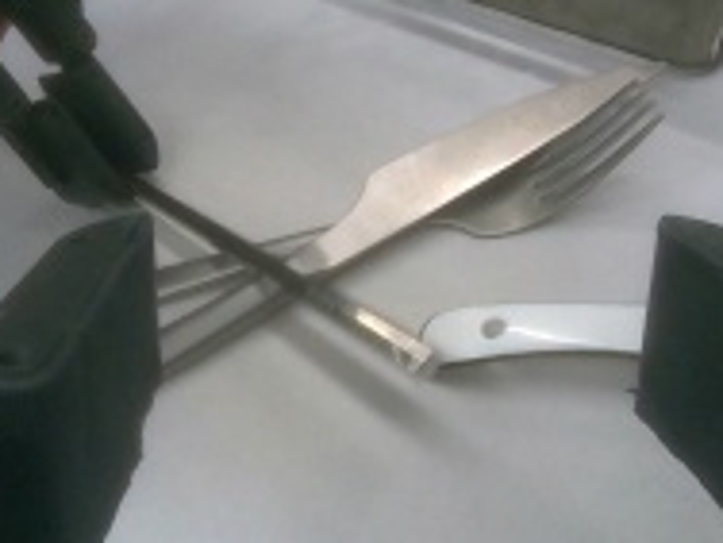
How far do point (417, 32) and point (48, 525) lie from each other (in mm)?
264

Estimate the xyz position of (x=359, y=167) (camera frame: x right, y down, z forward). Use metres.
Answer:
(-0.001, -0.033, 0.265)

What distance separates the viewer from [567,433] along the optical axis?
0.645 feet

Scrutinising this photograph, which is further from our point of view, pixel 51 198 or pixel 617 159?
pixel 51 198

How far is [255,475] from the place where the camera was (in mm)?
202

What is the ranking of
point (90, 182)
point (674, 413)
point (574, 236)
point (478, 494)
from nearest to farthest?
point (674, 413) < point (478, 494) < point (574, 236) < point (90, 182)

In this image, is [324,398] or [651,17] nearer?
[324,398]

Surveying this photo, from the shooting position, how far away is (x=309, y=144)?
276 mm

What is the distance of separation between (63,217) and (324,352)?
11.0 centimetres

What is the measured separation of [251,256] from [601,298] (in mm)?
96

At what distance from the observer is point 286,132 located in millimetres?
281

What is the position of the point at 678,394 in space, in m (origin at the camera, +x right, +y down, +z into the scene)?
(0.036, 0.014, 0.097)

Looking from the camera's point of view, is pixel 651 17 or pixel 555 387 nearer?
pixel 555 387

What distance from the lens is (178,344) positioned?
230mm

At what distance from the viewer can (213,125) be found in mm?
291

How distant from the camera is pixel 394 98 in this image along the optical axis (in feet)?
0.929

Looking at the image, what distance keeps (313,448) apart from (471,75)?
144mm

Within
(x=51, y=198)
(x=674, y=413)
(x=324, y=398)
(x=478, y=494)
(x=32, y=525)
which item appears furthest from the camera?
(x=51, y=198)

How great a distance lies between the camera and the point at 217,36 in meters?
0.326

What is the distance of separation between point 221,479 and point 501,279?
8.9 centimetres

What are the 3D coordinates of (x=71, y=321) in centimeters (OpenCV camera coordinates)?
(-2.6, 0.4, 7.4)

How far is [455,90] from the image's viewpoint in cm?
28.1

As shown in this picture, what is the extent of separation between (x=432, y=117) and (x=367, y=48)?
0.048 meters
